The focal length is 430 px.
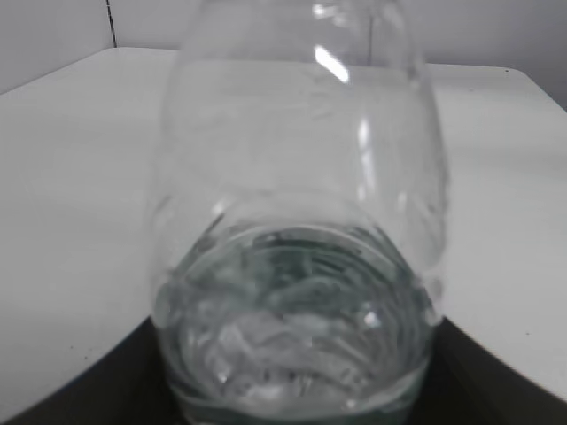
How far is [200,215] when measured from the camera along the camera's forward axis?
28.2 centimetres

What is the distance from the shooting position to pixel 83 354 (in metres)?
0.19

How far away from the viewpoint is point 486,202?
0.30 metres

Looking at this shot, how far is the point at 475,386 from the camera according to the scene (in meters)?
0.08

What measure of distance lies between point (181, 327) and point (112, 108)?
0.38 meters

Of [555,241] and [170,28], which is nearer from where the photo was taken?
[555,241]

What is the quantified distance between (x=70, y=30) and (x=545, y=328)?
23.15 inches

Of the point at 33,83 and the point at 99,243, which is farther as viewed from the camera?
the point at 33,83

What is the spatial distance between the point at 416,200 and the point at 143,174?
19.9 centimetres

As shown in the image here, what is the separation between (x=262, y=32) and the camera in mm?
488

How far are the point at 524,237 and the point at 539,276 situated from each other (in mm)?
34

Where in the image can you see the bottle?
[296,230]

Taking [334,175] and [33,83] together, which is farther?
[33,83]

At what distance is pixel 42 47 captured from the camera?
516 millimetres

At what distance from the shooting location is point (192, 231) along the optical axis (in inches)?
10.58

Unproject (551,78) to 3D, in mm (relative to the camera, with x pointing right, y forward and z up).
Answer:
(339, 557, 152)

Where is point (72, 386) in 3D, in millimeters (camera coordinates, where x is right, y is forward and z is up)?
(-37, 77, -33)

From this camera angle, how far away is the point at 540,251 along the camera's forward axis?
10.01 inches
